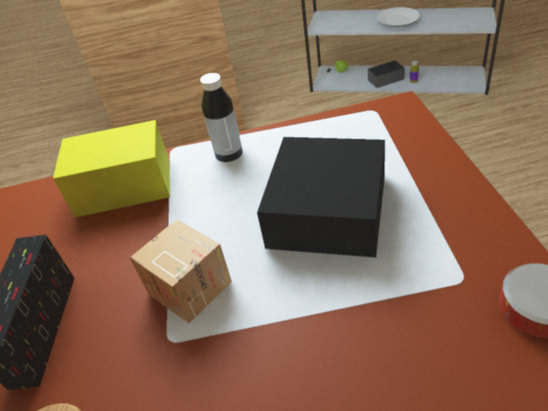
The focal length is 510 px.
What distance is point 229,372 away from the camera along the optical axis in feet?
1.907

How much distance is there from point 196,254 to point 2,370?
247mm

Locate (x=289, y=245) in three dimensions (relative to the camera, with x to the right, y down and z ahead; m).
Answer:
(0.022, 0.054, 0.690)

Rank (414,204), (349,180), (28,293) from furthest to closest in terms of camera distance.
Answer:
(414,204)
(349,180)
(28,293)

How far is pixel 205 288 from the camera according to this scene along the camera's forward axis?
633mm

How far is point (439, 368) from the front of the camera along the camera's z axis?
548 millimetres

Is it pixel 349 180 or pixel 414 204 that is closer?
pixel 349 180

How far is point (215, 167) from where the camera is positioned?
858 mm

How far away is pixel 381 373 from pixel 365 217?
18.4cm

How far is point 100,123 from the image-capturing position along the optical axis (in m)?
2.775

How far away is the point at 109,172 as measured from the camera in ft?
2.514

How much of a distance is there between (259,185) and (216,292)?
216 mm

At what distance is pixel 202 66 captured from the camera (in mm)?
2221

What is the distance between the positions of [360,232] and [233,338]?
0.204 m

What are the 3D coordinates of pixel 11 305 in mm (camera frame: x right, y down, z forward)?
(-293, 112, 579)

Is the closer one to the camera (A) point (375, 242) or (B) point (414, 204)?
(A) point (375, 242)

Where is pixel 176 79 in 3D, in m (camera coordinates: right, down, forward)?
(-0.425, -0.551, 2.235)

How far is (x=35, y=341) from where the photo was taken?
605 mm

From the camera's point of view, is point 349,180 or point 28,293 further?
point 349,180

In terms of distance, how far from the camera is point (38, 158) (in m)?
2.609

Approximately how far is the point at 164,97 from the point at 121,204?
1565 mm

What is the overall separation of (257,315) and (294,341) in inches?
2.37

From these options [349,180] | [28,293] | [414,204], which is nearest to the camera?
[28,293]
